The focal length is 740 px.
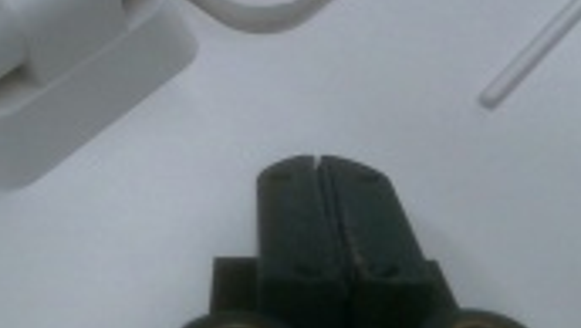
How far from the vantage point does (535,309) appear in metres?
0.112

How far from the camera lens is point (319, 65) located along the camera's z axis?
0.136 meters

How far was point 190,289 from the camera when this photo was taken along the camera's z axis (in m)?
0.110

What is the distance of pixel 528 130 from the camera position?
0.132 meters

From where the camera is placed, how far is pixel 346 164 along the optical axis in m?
0.097

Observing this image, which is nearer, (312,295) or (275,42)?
(312,295)

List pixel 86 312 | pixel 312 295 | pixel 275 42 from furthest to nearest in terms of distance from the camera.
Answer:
pixel 275 42 > pixel 86 312 > pixel 312 295

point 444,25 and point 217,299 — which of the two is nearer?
point 217,299

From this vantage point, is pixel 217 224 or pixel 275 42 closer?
pixel 217 224

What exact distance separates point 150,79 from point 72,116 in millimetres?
16

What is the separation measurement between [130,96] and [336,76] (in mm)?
37

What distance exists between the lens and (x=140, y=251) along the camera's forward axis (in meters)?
0.113

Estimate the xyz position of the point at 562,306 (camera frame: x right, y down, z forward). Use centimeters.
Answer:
(4.1, 2.1, 11.3)

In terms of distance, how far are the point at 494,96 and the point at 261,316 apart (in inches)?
3.08

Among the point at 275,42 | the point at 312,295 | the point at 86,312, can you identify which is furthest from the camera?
the point at 275,42

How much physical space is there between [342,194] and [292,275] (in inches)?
0.67

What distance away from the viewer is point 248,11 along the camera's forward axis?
0.139 m

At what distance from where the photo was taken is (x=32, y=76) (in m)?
0.111

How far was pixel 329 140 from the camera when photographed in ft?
0.419

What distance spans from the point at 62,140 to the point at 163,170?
1.7cm

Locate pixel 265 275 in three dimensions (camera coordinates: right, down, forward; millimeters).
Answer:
(-3, 12, 77)

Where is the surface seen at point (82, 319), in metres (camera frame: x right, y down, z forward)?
(-0.031, 0.023, 0.107)

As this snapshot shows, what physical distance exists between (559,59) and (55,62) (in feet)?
0.301
